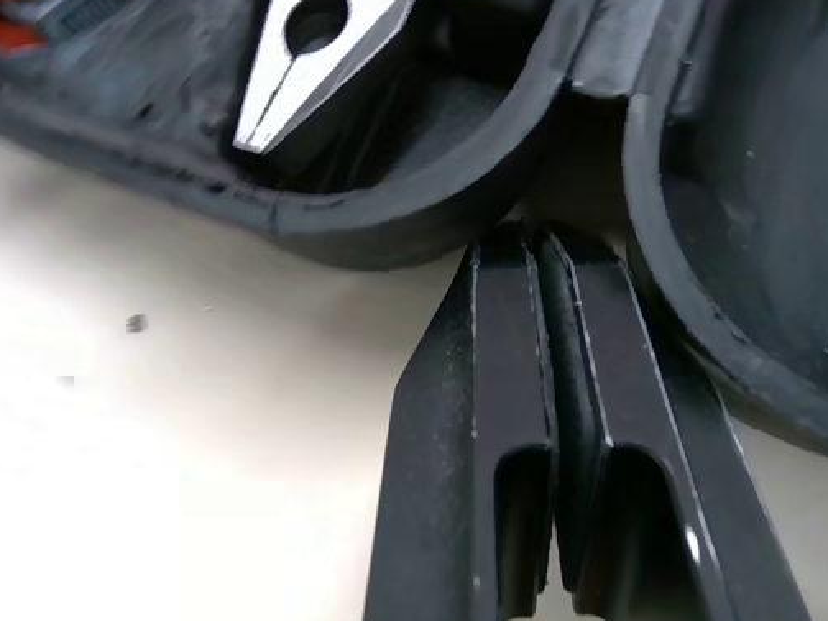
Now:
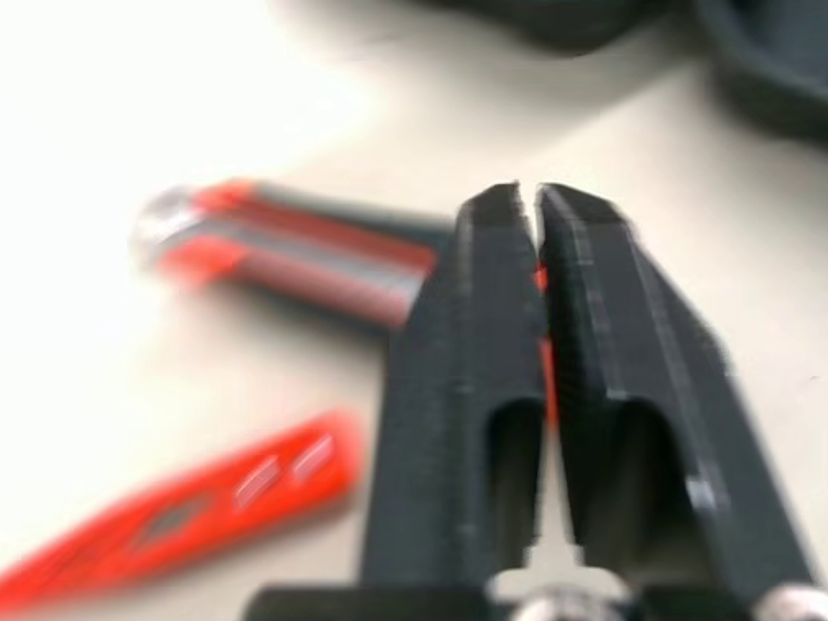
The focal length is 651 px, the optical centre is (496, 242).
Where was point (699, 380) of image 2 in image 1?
on the gripper
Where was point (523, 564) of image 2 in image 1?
on the gripper
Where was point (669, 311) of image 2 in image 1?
on the gripper
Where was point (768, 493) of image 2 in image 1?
on the gripper
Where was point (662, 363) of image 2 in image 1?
on the gripper
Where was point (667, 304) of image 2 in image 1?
on the gripper
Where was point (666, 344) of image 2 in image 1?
on the gripper
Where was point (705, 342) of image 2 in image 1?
on the gripper
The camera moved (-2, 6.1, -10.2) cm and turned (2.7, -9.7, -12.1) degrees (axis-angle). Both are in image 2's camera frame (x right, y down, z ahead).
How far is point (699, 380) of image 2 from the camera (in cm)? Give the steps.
In image 1: it moves with the camera, so can't triangulate
Estimated depth ≈ 6.1 cm
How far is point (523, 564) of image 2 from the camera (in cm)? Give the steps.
In image 1: it moves with the camera, so can't triangulate
Estimated depth ≈ 6.8 cm
